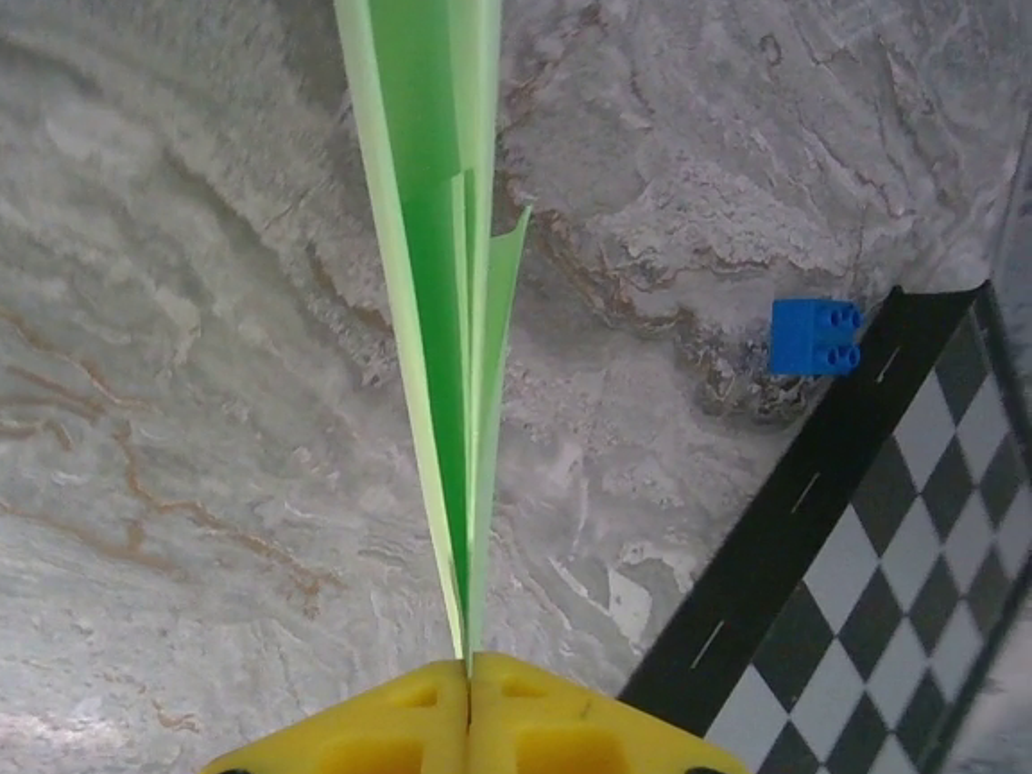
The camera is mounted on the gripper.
<question>Determine whether the small blue block is narrower than 0.07 metres. Answer yes or no.</question>
<answer>Yes</answer>
<question>Which is nearer in depth, the black-and-white checkered board or the paper plane?</question>
<answer>The paper plane, by the look of it.</answer>
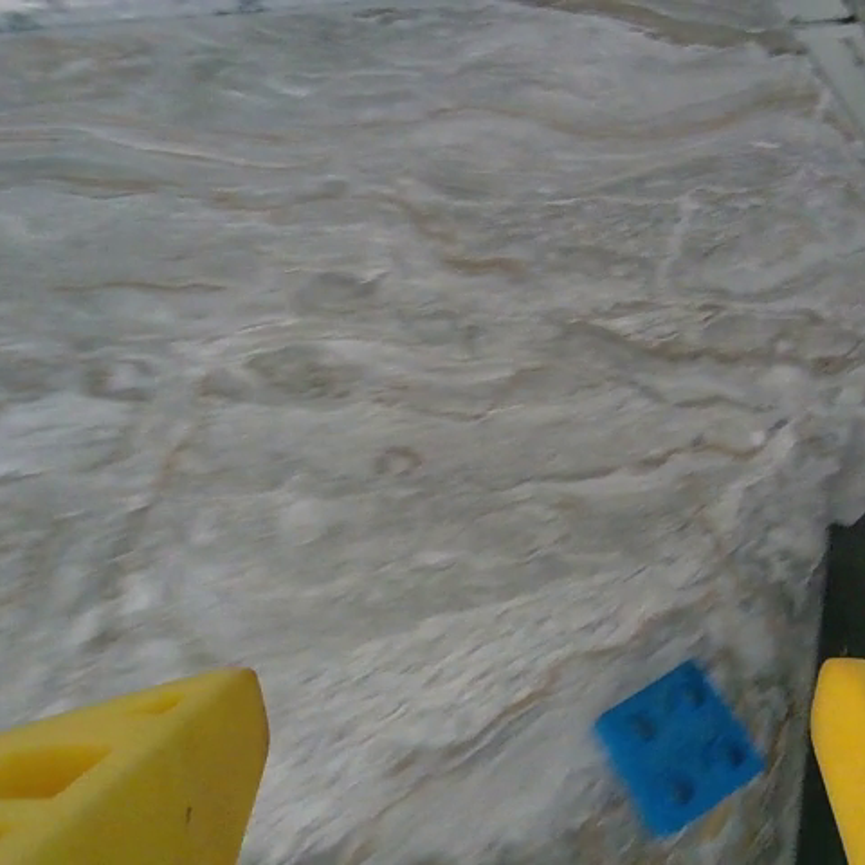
<question>Determine whether the small blue studded square is narrower than 0.06 metres. Answer yes or no.</question>
<answer>Yes</answer>
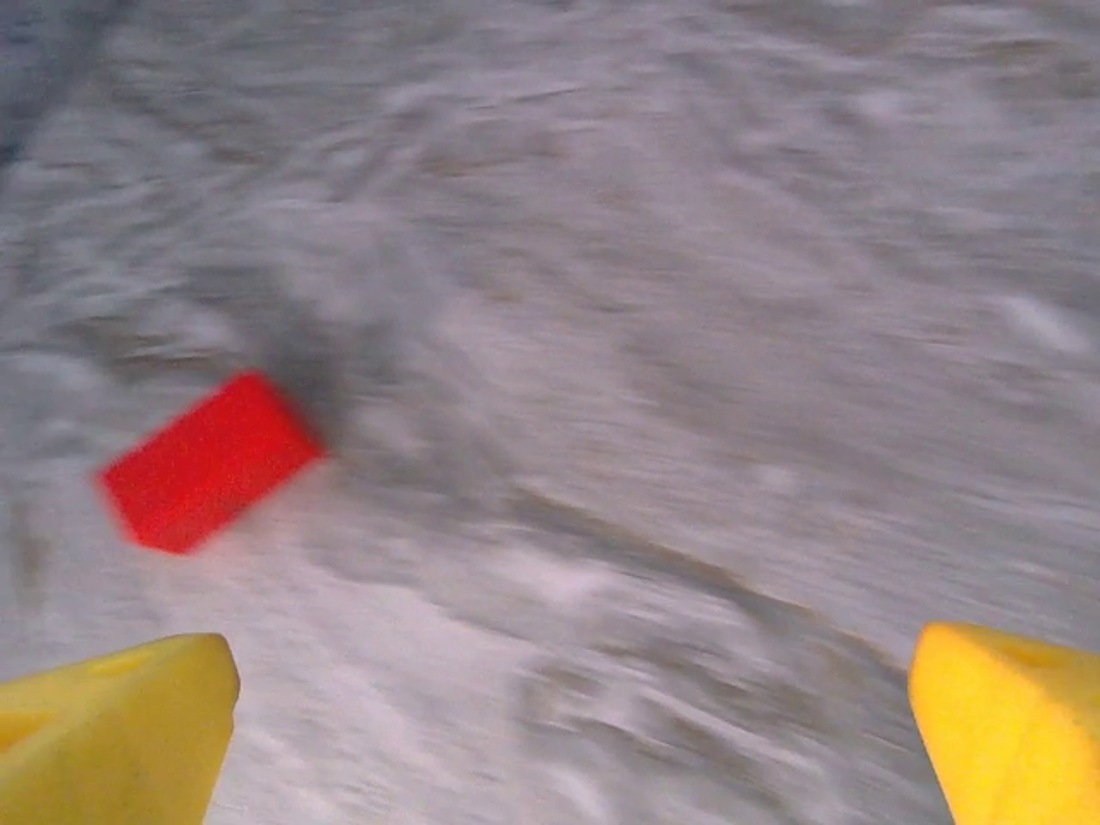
<question>Determine whether the small red block is narrower than 0.027 metres. Answer yes or no.</question>
<answer>No</answer>
